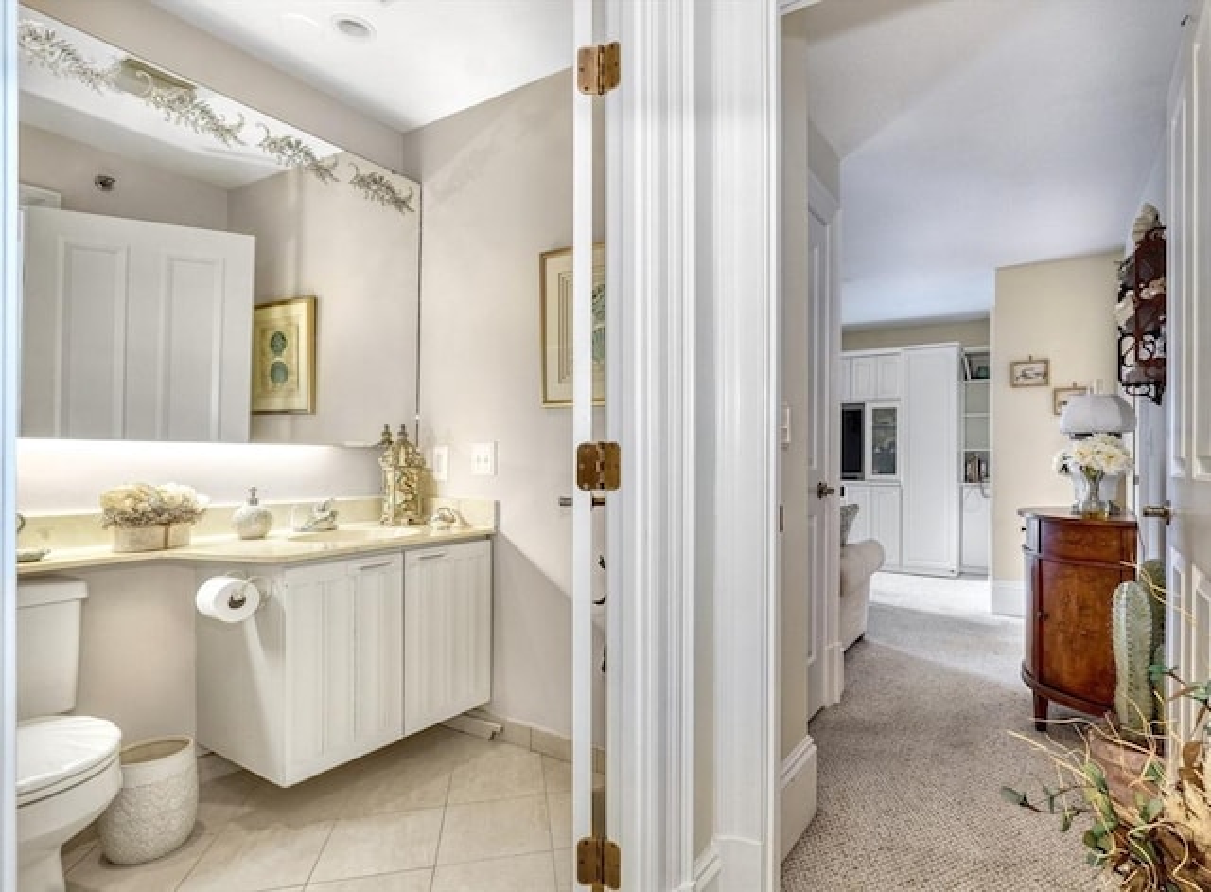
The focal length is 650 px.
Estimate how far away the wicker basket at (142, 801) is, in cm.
180.6
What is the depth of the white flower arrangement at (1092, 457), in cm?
269.3
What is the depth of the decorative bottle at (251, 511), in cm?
221.3
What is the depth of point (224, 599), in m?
1.891
